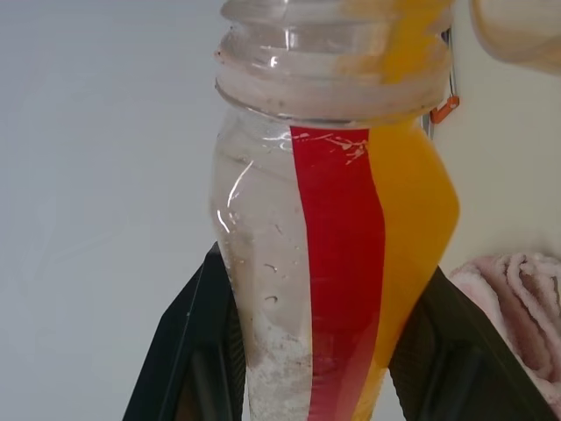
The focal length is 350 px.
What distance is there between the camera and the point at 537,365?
0.747 feet

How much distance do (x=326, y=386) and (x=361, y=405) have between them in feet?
0.042

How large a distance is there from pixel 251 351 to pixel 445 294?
41mm

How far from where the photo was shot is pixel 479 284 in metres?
0.258

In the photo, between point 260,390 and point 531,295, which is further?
point 531,295

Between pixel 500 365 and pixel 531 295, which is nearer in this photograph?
pixel 500 365

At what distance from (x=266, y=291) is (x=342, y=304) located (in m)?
0.014

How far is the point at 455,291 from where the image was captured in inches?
2.72

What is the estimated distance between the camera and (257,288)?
0.219 ft

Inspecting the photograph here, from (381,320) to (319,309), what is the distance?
1.2 centimetres

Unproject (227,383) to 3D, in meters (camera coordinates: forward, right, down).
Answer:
(0.068, -0.011, 0.034)

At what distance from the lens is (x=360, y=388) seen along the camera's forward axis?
0.245 feet

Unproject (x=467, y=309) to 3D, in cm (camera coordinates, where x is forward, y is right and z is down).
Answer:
(6.7, 3.5, 1.9)

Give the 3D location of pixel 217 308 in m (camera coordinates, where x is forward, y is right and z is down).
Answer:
(0.066, -0.013, 0.018)

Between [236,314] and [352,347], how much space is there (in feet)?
0.077

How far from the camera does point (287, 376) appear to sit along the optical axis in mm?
75

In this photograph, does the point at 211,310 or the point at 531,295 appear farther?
the point at 531,295

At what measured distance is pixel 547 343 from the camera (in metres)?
0.228

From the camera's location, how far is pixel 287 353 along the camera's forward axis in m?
0.070

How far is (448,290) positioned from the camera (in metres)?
0.069
